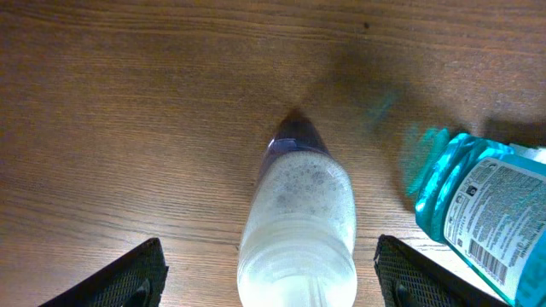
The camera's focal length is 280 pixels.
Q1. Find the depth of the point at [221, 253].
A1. 23.4 centimeters

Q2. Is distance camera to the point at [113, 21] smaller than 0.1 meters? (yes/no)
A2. no

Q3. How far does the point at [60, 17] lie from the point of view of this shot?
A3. 19.1 centimeters

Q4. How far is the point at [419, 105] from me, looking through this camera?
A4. 19.9 centimeters

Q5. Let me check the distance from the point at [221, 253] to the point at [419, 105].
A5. 19.5 centimeters

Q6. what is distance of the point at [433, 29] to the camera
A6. 18.6 centimeters

